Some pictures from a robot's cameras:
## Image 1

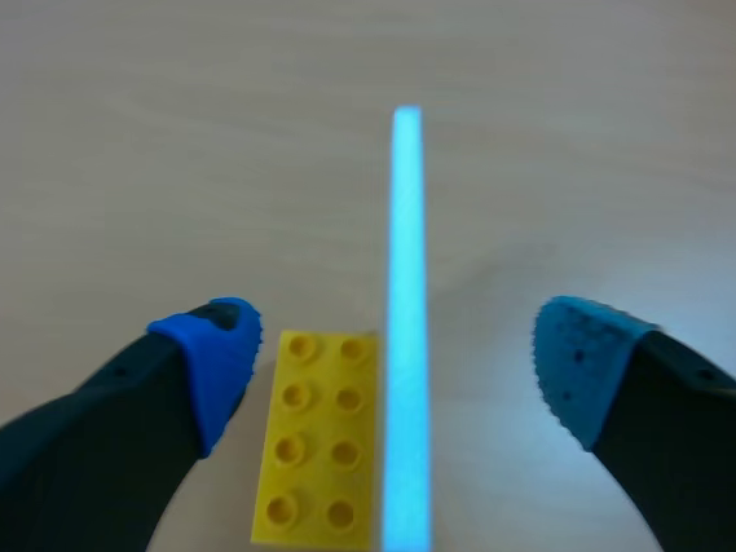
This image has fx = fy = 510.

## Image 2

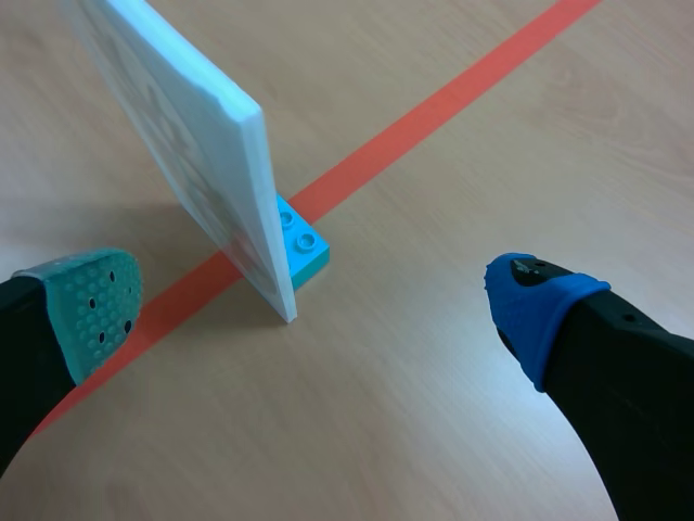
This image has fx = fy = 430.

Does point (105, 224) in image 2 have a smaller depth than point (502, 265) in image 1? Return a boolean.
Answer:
false
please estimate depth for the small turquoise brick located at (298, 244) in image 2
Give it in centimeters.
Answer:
20.3 cm
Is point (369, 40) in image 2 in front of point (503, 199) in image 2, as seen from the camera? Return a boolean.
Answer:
false
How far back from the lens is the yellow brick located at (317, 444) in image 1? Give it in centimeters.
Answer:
13.2 cm
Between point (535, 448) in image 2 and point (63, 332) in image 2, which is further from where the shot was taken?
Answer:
point (535, 448) in image 2
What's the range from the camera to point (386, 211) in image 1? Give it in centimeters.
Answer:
21.4 cm
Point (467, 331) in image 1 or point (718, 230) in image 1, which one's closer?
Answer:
point (467, 331) in image 1
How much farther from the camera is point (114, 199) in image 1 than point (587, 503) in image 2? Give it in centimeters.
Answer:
2.8 cm
